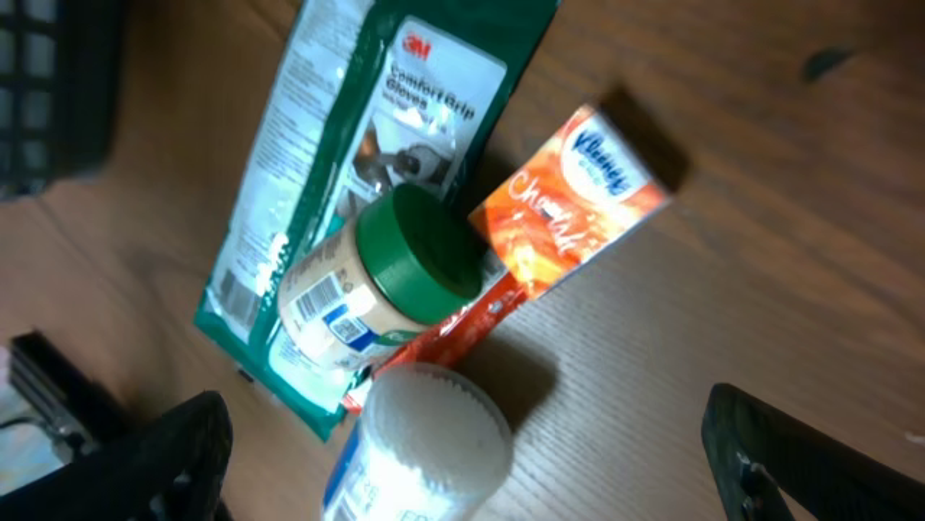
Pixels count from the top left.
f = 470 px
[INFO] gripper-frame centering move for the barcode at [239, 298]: 15.2 cm to the left; 8.8 cm down
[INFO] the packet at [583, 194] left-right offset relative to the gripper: 5.2 cm to the right
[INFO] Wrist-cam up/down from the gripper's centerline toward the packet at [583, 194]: up
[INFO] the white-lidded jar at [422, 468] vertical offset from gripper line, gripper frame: 10.6 cm down
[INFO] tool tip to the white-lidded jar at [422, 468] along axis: 8.4 cm
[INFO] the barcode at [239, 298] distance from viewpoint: 32.2 cm
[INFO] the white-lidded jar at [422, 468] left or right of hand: left
